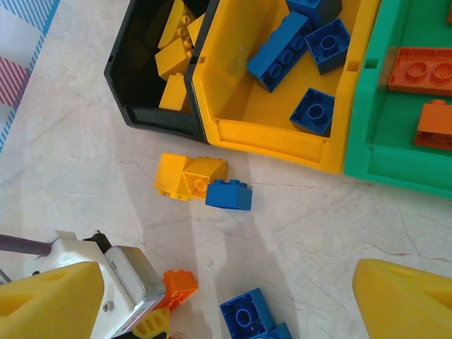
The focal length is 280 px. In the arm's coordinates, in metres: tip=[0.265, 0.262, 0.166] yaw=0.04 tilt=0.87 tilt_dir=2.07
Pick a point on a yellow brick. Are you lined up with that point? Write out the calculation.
Yellow brick: at (174, 98)
Where the gripper would land, going straight down: (314, 262)
Offset right in the picture: about -0.120 m
Offset up in the picture: about 0.163 m
Picture right, in the arm's axes = (cos(yaw), sin(yaw)) = (cos(0.04), sin(0.04)) = (0.999, 0.040)
Picture up, in the arm's axes = (-sin(yaw), cos(yaw)) = (-0.040, 0.999)
Move = offset right * picture right + offset up * picture up = -0.120 * (0.999, 0.040) + 0.163 * (-0.040, 0.999) = (-0.126, 0.158) m
Goal = tip + move = (0.265, 0.262) + (-0.126, 0.158) = (0.139, 0.420) m
Length of the move = sqrt((-0.126)^2 + 0.158^2) = 0.202 m
Lined up (within 0.02 m)? 0.202 >= 0.02, so no
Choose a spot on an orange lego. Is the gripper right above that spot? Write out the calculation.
Orange lego: at (422, 70)
Where the gripper would land, going straight down: (314, 262)
Offset right in the picture: about 0.094 m
Offset up in the picture: about 0.135 m
Picture right, in the arm's axes = (cos(yaw), sin(yaw)) = (cos(0.04), sin(0.04)) = (0.999, 0.040)
Picture up, in the arm's axes = (-sin(yaw), cos(yaw)) = (-0.040, 0.999)
Move = offset right * picture right + offset up * picture up = 0.094 * (0.999, 0.040) + 0.135 * (-0.040, 0.999) = (0.089, 0.139) m
Goal = tip + move = (0.265, 0.262) + (0.089, 0.139) = (0.354, 0.401) m
Length of the move = sqrt(0.089^2 + 0.139^2) = 0.165 m
Lined up (within 0.02 m)? 0.165 >= 0.02, so no
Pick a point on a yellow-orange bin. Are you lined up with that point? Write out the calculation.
Yellow-orange bin: at (229, 44)
Where the gripper would land, going straight down: (314, 262)
Offset right in the picture: about -0.040 m
Offset up in the picture: about 0.178 m
Picture right, in the arm's axes = (cos(yaw), sin(yaw)) = (cos(0.04), sin(0.04)) = (0.999, 0.040)
Picture up, in the arm's axes = (-sin(yaw), cos(yaw)) = (-0.040, 0.999)
Move = offset right * picture right + offset up * picture up = -0.040 * (0.999, 0.040) + 0.178 * (-0.040, 0.999) = (-0.047, 0.176) m
Goal = tip + move = (0.265, 0.262) + (-0.047, 0.176) = (0.218, 0.438) m
Length of the move = sqrt((-0.047)^2 + 0.176^2) = 0.182 m
Lined up (within 0.02 m)? 0.182 >= 0.02, so no
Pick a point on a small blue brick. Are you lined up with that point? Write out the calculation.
Small blue brick: at (284, 49)
Where the gripper would land, going straight down: (314, 262)
Offset right in the picture: about -0.001 m
Offset up in the picture: about 0.179 m
Picture right, in the arm's axes = (cos(yaw), sin(yaw)) = (cos(0.04), sin(0.04)) = (0.999, 0.040)
Picture up, in the arm's axes = (-sin(yaw), cos(yaw)) = (-0.040, 0.999)
Move = offset right * picture right + offset up * picture up = -0.001 * (0.999, 0.040) + 0.179 * (-0.040, 0.999) = (-0.008, 0.179) m
Goal = tip + move = (0.265, 0.262) + (-0.008, 0.179) = (0.257, 0.441) m
Length of the move = sqrt((-0.008)^2 + 0.179^2) = 0.179 m
Lined up (within 0.02 m)? 0.179 >= 0.02, so no
